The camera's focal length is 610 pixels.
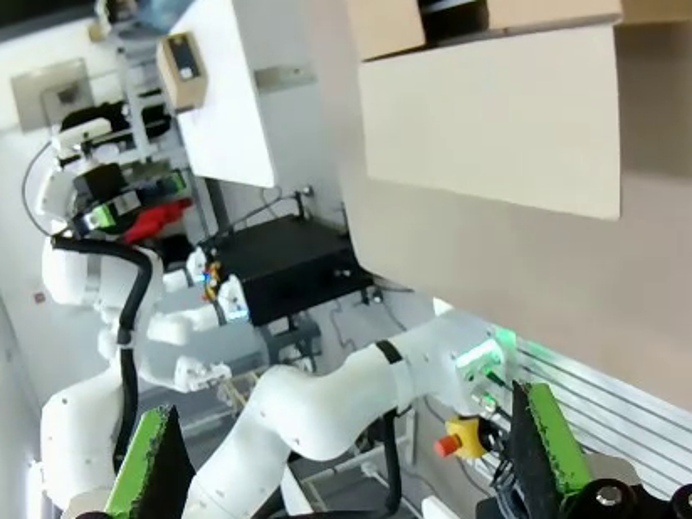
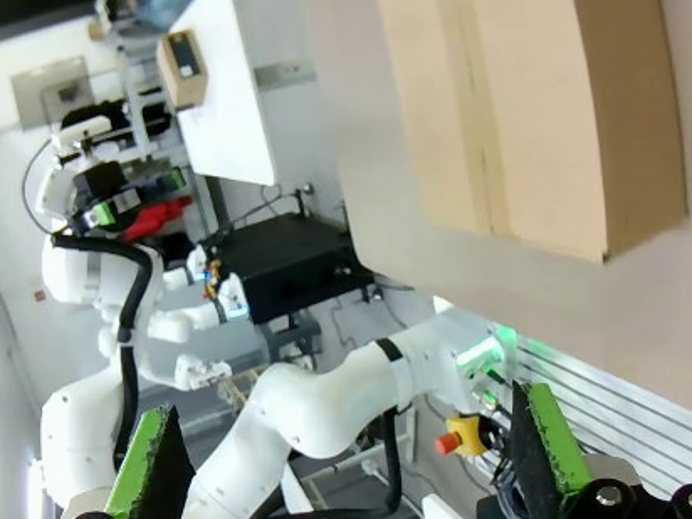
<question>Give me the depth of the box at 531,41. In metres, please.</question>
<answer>0.40</answer>
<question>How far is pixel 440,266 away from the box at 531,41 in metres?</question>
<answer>0.46</answer>
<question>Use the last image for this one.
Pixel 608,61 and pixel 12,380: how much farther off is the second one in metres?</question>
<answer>4.17</answer>
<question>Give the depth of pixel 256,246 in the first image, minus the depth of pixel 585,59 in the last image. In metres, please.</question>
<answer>2.76</answer>
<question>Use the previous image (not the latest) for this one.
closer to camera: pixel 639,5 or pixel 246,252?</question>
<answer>pixel 639,5</answer>
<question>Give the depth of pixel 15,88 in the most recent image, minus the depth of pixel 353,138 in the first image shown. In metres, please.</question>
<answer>3.85</answer>
